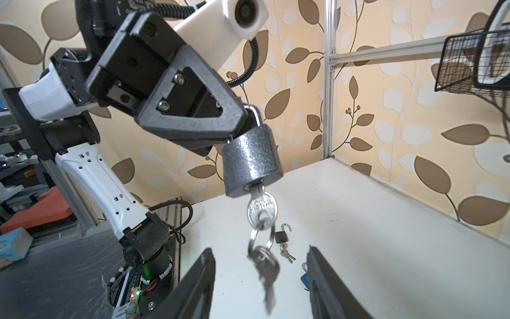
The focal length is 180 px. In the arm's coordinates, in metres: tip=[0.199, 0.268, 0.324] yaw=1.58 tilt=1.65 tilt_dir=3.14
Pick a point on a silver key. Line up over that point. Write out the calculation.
Silver key: pixel (263, 203)
Spot straight below the gripper: (259, 257)
Offset right in the image: about 0.004 m
Offset up in the image: about 0.006 m
Image right, in the arm's axes = (cos(yaw), sin(yaw)) = (cos(1.58), sin(1.58)) = (-0.009, 1.000)
Image up, in the arm's axes = (-sin(yaw), cos(yaw)) = (-1.000, -0.009)
Move = offset right * image right + offset up * image up = 0.004 * (-0.009, 1.000) + 0.006 * (-1.000, -0.009) = (-0.006, 0.004) m
New position = tip + move = (0.199, 0.268) + (-0.006, 0.004) = (0.193, 0.272) m
Distance to move = sqrt((-0.006)^2 + 0.004^2) = 0.007 m
Already lined up (within 0.02 m)? 0.007 < 0.02, so yes
